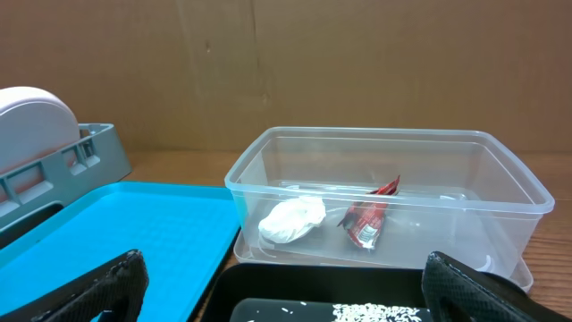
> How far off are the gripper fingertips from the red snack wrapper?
0.225 metres
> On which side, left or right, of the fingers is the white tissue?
Right
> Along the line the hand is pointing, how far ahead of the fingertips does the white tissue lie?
0.228 metres
